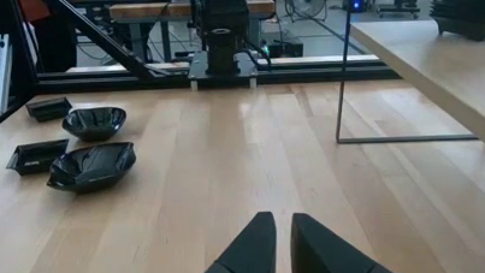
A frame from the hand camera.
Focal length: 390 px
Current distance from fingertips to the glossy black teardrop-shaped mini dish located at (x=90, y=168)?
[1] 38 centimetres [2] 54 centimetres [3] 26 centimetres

[1] 38 centimetres

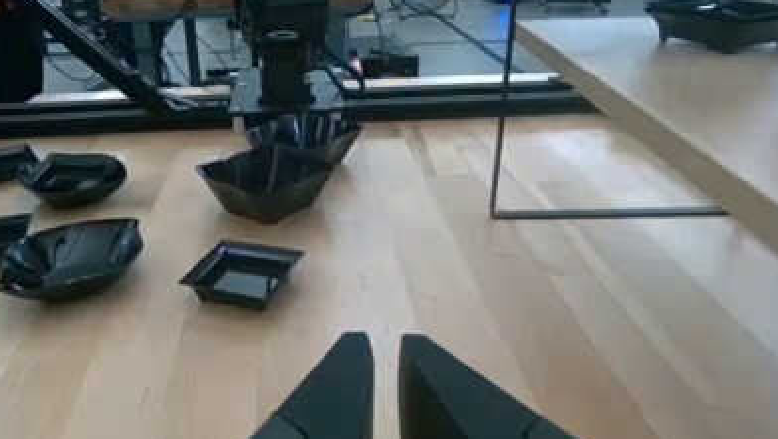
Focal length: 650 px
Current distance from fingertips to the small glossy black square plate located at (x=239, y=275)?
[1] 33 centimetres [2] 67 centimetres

[1] 33 centimetres

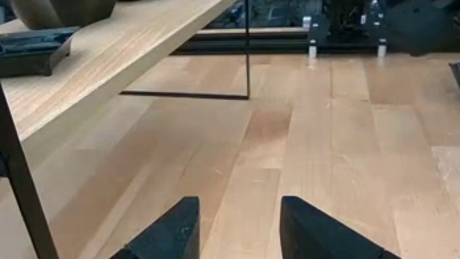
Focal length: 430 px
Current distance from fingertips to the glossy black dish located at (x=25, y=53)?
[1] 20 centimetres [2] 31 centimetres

[1] 20 centimetres

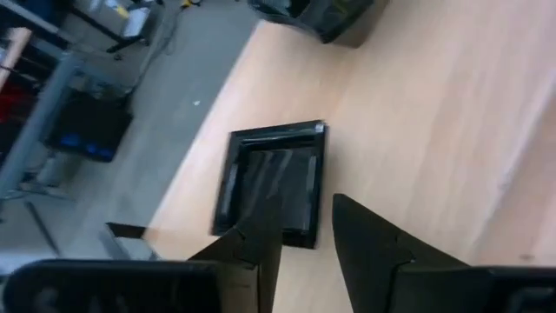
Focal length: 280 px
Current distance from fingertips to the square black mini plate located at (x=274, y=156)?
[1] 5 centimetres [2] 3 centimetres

[1] 5 centimetres

